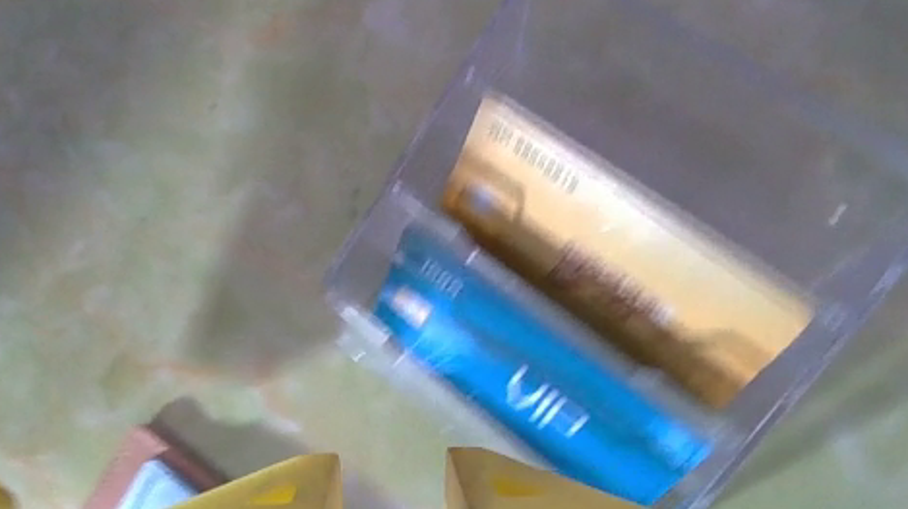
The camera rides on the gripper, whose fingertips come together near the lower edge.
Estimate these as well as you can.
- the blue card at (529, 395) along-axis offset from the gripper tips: 8.6 cm
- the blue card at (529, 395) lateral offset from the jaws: 3.7 cm right
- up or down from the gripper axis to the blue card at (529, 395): down
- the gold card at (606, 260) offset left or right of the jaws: 5.2 cm right
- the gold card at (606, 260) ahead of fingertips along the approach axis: 8.7 cm
